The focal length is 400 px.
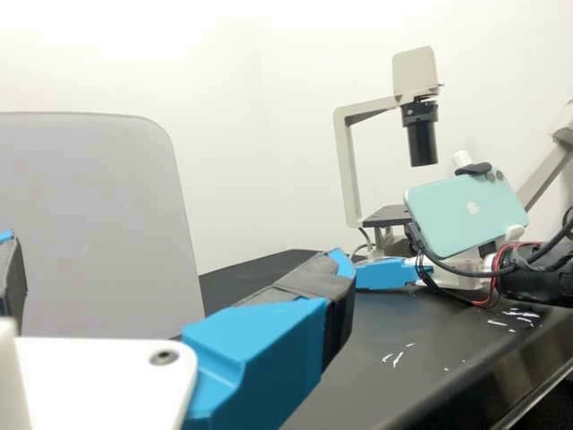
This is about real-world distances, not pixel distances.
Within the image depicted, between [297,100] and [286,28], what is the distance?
0.20m

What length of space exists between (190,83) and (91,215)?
2.631ft

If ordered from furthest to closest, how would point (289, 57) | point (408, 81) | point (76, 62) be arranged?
point (289, 57) → point (76, 62) → point (408, 81)

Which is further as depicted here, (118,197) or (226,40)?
(226,40)

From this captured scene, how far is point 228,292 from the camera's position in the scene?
877mm

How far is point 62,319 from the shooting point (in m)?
0.37

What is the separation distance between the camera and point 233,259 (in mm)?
1173

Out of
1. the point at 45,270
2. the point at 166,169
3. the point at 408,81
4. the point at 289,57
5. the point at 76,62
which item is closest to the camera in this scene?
the point at 45,270

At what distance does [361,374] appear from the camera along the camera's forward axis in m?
0.30

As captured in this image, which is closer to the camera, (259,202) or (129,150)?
(129,150)

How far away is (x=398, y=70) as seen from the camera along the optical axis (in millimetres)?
646

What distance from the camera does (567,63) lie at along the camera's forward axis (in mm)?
697

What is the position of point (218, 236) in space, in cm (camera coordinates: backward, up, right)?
(-114.3, -5.6, -19.0)

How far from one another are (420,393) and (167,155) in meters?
0.34

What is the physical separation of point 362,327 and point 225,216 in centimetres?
82.6

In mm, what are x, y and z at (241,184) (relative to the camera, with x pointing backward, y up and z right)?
(-1202, 98, -130)

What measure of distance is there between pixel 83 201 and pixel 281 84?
0.92 m

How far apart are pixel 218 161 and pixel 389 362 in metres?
0.93

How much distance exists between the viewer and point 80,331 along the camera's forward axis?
377mm

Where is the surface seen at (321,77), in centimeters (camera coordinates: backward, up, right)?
(-109.3, 37.8, 10.2)

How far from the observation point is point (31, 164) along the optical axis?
0.36 metres

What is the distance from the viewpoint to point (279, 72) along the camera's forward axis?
1.20m

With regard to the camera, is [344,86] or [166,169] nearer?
[166,169]
